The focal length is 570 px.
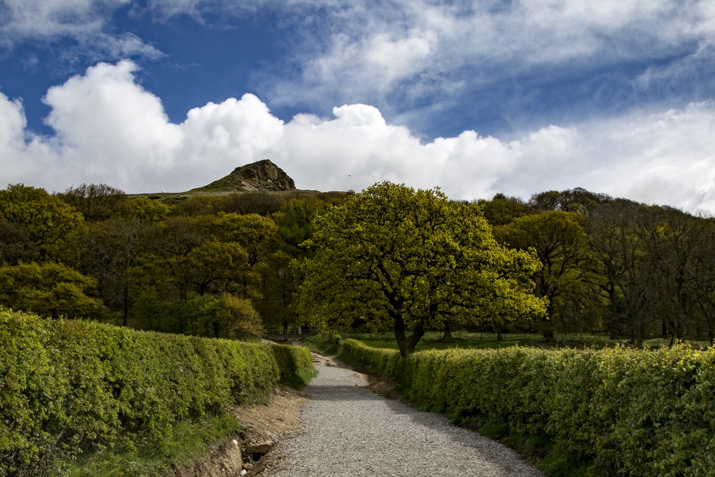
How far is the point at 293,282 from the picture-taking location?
201 feet

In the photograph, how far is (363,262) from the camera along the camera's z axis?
28.4 m

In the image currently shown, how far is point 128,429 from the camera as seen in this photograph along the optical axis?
350 inches

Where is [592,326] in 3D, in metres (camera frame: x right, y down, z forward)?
(19.08, 7.14, 47.46)

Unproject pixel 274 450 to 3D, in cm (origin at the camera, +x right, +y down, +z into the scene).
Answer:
(-183, 460, 1258)

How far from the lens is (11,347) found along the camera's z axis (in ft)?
20.0

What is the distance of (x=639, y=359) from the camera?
26.2 feet

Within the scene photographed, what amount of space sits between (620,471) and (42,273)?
49.4 m

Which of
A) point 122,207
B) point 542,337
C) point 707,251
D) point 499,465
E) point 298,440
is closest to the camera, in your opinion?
point 499,465

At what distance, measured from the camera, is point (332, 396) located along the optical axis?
23.3m

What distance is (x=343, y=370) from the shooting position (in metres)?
40.2

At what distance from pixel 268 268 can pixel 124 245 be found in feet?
52.2

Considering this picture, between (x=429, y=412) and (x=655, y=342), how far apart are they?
27.2m

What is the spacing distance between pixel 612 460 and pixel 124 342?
7469 millimetres

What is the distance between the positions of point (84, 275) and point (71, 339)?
5202 cm

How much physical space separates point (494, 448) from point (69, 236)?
56.3 metres

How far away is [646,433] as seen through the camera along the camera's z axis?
293 inches

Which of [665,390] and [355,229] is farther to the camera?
[355,229]

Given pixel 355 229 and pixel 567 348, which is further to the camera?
pixel 355 229

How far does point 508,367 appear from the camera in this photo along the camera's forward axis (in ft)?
43.1

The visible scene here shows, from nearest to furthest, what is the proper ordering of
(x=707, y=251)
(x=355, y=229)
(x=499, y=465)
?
(x=499, y=465), (x=355, y=229), (x=707, y=251)

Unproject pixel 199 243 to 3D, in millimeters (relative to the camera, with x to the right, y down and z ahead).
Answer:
(-16701, 491, 59457)

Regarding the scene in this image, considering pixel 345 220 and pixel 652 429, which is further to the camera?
pixel 345 220
